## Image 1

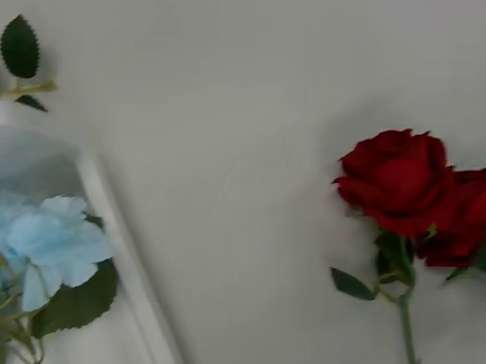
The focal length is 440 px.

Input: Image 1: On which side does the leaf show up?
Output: left
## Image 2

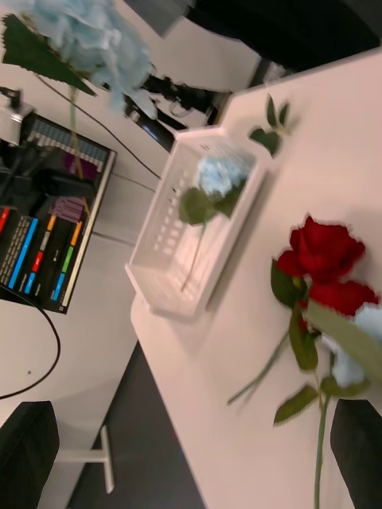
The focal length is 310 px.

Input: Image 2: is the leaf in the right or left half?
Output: right
